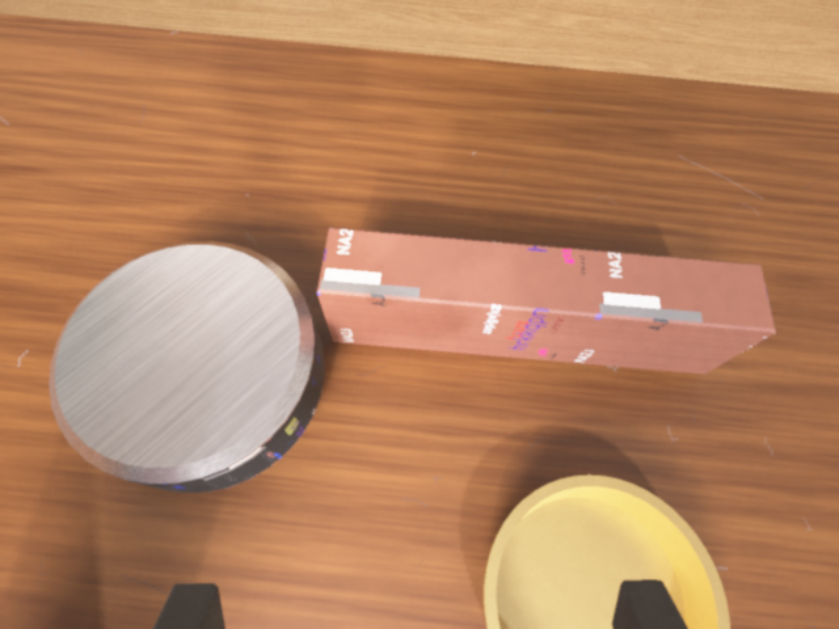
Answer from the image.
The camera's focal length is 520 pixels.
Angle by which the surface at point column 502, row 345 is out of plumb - 0 deg
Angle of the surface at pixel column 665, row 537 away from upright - 8 deg
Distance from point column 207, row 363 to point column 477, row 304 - 9 cm
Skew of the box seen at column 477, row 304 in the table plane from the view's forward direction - 89 deg
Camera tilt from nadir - 25 deg
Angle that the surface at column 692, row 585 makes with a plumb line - 7 deg
